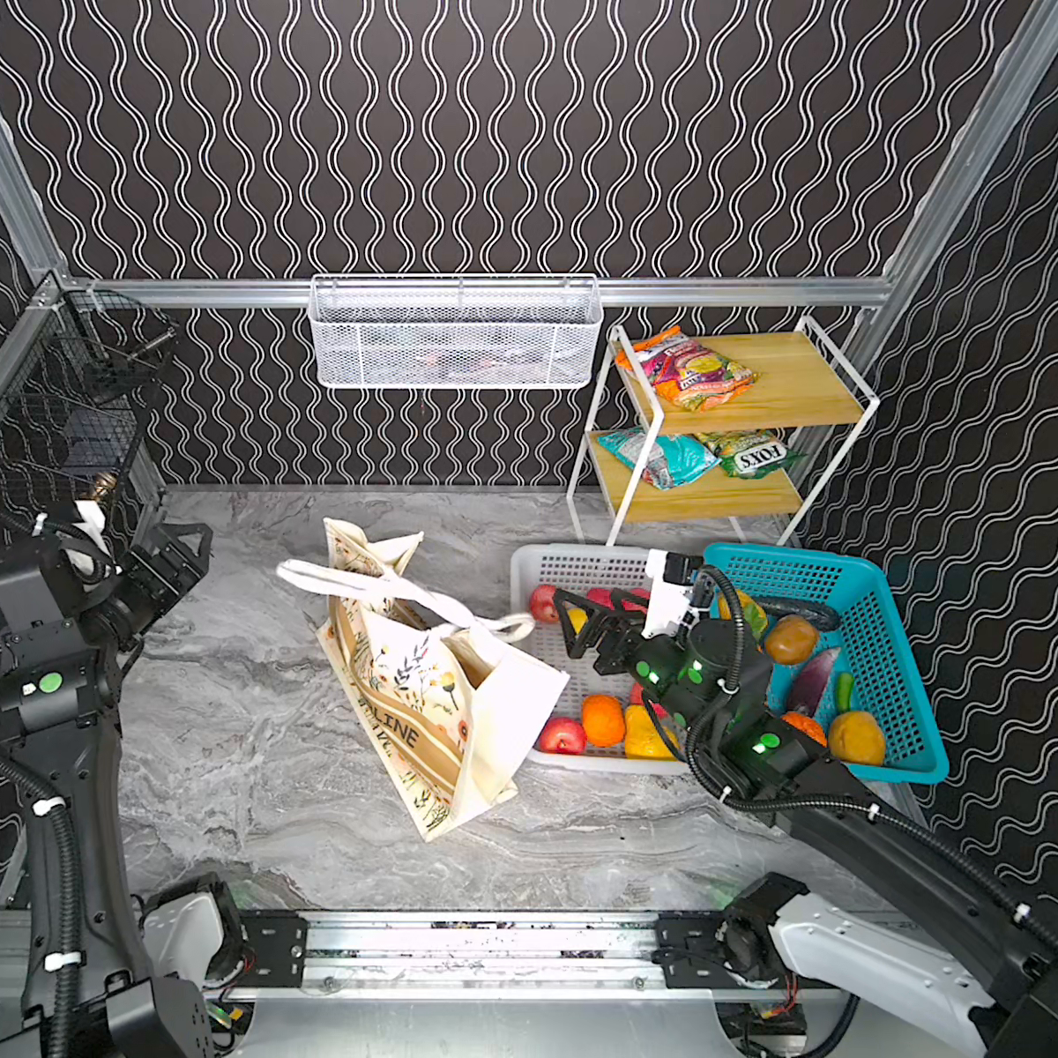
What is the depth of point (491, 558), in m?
1.138
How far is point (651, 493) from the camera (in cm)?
99.7
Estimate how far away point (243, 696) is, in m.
0.969
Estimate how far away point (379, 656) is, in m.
0.727
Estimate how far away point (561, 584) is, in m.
1.043
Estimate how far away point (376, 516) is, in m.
1.190
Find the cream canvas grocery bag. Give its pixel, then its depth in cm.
(449, 724), 74.6 cm
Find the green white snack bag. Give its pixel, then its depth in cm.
(746, 455), 101.7 cm
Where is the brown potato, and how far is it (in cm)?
(790, 640), 96.6 cm
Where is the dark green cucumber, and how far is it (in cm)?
(825, 620), 100.4 cm
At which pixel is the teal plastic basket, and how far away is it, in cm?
(853, 590), 101.1 cm
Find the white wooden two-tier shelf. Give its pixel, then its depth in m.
(678, 447), 1.017 m
